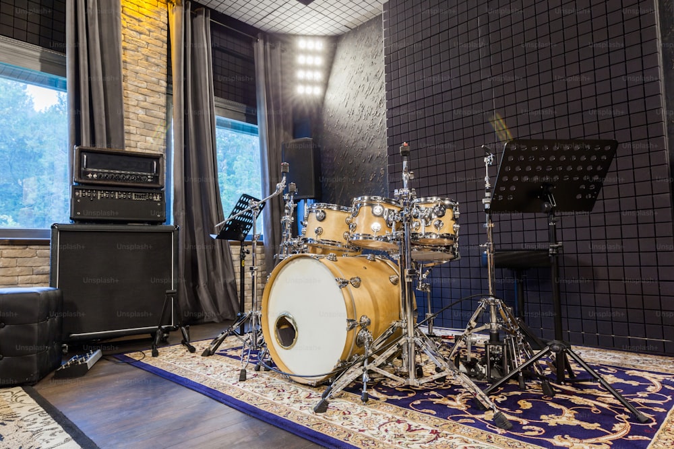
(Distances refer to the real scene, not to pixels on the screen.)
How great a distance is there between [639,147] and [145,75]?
4780 millimetres

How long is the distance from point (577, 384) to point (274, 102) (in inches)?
192

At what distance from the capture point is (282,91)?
597 cm

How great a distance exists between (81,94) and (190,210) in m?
1.53

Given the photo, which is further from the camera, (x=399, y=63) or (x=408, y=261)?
(x=399, y=63)

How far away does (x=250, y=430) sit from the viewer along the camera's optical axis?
1768 millimetres

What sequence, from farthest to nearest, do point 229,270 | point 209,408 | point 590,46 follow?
point 229,270
point 590,46
point 209,408

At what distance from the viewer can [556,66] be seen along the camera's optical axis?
11.8 feet

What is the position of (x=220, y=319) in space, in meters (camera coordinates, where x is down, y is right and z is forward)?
(1.09, -1.34, 4.77)

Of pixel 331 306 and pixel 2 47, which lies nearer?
pixel 331 306

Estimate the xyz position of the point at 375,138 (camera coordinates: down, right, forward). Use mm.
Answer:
(-1062, 477, 5133)

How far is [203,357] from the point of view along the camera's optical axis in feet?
10.1

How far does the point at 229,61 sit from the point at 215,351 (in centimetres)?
399

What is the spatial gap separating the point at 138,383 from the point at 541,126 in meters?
3.68

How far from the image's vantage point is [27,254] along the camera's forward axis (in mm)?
3713

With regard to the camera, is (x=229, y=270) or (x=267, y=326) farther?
(x=229, y=270)

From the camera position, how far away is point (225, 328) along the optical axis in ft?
14.4

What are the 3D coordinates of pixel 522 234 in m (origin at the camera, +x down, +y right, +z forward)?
(0.09, 1.66, 3.75)

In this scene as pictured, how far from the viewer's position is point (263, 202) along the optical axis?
3055mm

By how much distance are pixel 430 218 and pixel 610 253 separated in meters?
1.78

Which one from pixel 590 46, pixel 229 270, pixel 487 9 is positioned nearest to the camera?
pixel 590 46

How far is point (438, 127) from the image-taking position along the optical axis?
4367 millimetres

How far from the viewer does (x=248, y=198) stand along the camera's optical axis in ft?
11.1
